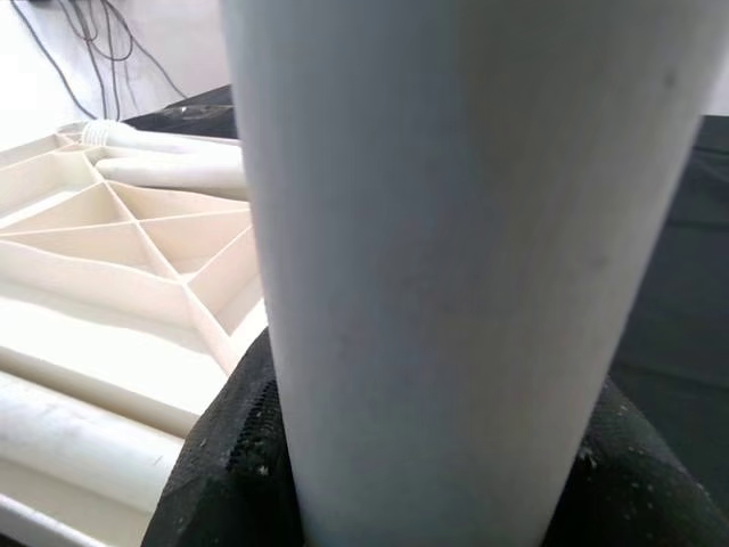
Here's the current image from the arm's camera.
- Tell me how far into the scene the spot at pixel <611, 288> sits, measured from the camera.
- 49 mm
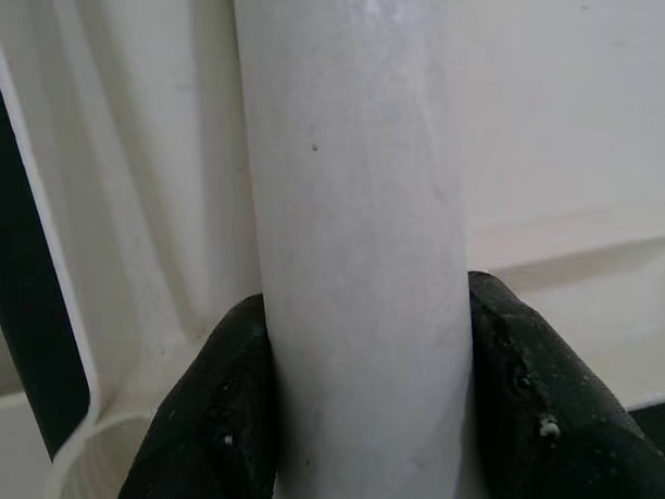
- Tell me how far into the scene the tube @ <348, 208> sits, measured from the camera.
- 64 mm
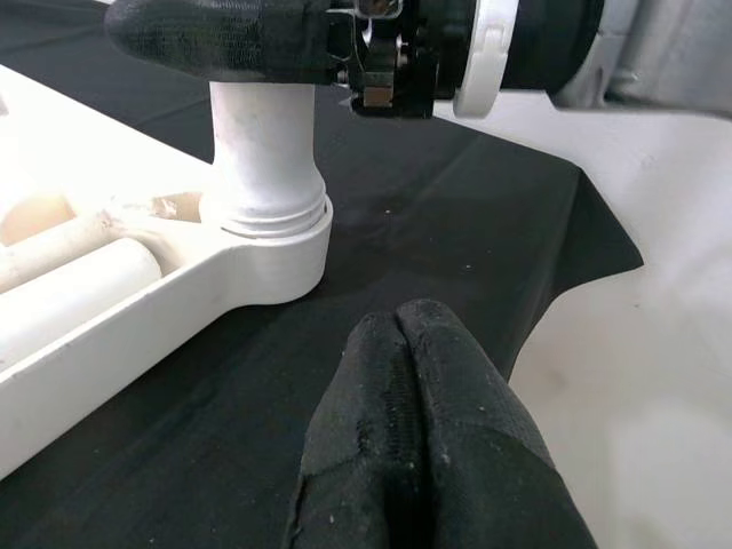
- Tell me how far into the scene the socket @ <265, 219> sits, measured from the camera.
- 193 mm
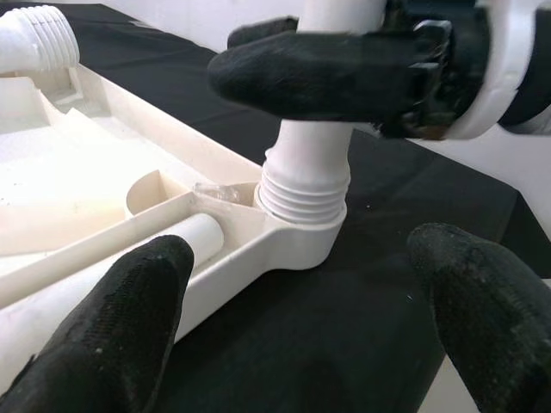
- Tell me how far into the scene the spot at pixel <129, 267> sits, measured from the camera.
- 76 mm
